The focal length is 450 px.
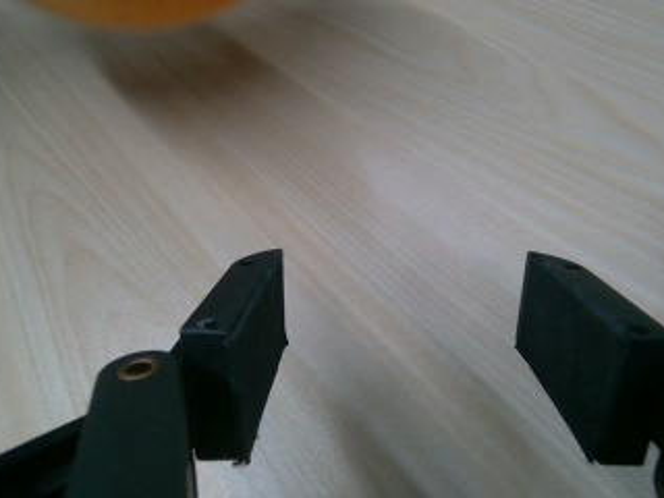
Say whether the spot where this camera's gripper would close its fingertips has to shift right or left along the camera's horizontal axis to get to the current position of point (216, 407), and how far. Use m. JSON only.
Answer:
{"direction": "left", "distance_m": 0.033}

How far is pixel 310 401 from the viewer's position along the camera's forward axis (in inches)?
4.84

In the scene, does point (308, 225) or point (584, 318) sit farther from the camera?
point (308, 225)

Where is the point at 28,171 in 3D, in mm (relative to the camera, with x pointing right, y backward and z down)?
(-130, -200, -33)

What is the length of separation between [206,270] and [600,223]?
0.13 meters

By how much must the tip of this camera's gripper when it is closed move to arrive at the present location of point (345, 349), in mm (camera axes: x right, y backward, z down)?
(-12, -18, 22)

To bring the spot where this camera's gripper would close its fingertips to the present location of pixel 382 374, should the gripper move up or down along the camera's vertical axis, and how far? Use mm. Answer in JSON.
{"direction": "down", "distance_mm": 28}

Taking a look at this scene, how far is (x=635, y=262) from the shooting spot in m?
0.13

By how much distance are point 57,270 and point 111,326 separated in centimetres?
3.6

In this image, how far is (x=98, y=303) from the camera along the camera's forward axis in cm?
15.4

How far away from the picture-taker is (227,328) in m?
0.07

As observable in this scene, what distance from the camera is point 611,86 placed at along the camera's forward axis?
0.17m

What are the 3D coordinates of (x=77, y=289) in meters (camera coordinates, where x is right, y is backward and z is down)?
(-0.087, -0.159, 0.014)

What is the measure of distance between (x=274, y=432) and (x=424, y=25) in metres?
0.19

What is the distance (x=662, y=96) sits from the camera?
0.16m

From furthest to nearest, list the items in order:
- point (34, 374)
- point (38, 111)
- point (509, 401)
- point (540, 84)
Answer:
point (38, 111)
point (540, 84)
point (34, 374)
point (509, 401)

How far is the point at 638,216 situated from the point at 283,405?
122 millimetres

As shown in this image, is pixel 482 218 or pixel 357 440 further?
pixel 482 218

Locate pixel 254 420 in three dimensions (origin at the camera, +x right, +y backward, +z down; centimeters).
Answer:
(-1.3, -7.9, 3.0)

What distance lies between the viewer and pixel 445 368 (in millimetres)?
121

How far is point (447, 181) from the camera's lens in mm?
156

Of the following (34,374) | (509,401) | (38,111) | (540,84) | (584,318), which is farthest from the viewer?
(38,111)

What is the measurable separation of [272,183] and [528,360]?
107mm

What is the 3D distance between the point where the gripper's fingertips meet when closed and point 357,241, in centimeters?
3.9

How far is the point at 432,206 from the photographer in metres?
0.15

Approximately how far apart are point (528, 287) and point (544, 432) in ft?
0.14

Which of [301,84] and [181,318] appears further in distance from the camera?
[301,84]
